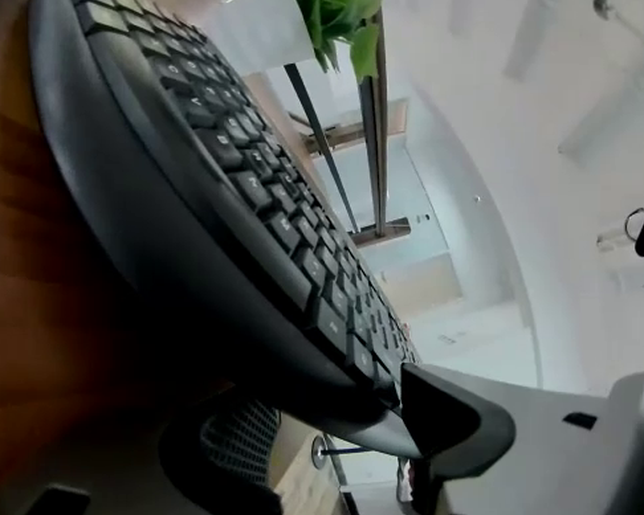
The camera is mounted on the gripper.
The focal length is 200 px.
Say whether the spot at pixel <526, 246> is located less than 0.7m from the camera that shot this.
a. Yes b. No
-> b
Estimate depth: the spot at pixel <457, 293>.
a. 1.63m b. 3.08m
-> b
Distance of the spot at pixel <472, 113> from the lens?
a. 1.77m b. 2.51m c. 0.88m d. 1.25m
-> a
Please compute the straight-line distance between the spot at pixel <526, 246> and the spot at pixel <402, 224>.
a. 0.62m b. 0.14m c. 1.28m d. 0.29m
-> c
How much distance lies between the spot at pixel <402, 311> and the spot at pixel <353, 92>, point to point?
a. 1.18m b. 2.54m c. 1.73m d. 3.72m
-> d
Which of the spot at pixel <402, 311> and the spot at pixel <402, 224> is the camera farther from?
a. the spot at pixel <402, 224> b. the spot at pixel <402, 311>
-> b
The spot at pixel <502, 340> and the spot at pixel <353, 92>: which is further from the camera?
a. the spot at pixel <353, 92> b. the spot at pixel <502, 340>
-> a
